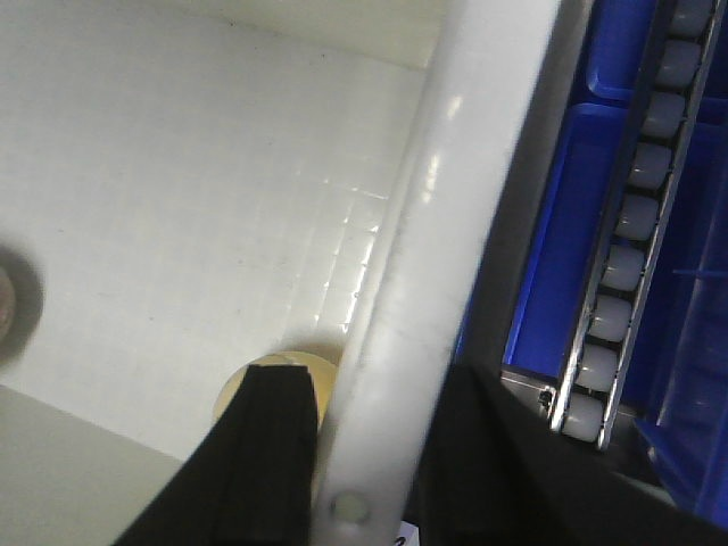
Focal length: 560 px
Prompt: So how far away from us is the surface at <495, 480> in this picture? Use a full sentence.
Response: The camera sees the surface at <495, 480> at a depth of 8.4 centimetres.

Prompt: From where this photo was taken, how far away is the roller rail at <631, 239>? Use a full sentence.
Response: The roller rail at <631, 239> sits 37.4 centimetres from the camera.

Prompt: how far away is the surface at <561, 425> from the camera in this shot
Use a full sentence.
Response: In this image, the depth of the surface at <561, 425> is roughly 37.6 centimetres.

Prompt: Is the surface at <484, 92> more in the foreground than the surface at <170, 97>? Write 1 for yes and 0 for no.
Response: 1

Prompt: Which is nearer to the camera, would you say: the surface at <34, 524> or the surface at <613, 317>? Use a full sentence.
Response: Of the surface at <34, 524> and the surface at <613, 317>, the one in front from the camera's view is the surface at <34, 524>.

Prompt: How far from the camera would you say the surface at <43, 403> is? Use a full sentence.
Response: Relative to the camera, the surface at <43, 403> sits at a depth of 36.8 centimetres.

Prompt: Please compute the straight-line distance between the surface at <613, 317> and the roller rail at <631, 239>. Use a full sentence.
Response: Measured in 3D, the distance from the surface at <613, 317> to the roller rail at <631, 239> is 5.3 centimetres.

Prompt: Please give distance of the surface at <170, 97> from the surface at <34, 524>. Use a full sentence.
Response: The distance from the surface at <170, 97> to the surface at <34, 524> is 24.1 centimetres.

